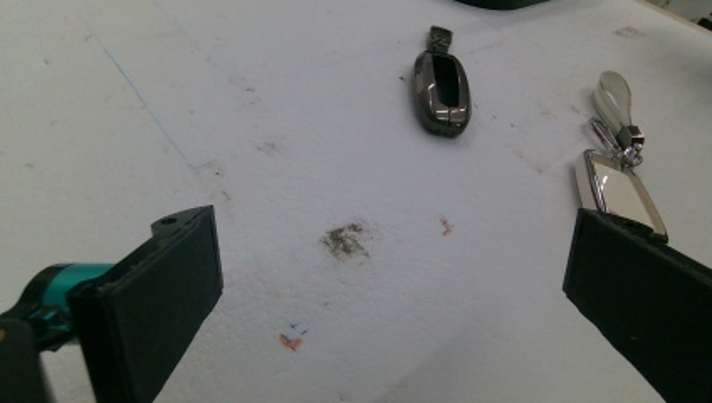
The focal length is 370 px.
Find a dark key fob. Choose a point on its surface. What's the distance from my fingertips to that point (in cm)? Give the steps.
Where the fingertips would meet: at (387, 225), depth ≈ 11.4 cm
Dark key fob: at (440, 86), depth ≈ 25.0 cm
Ahead = object depth − fingertip depth = 25.0 − 11.4 = 13.6 cm
Right of the fingertips ≈ 4.8 cm
Down from the fingertips ≈ -8.7 cm
Distance = √(ahead² + right² + down²) = √(13.6² + 4.8² + (-8.7)²) = 16.8 cm
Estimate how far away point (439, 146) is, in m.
0.235
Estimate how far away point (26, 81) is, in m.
0.208
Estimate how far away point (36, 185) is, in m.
0.167
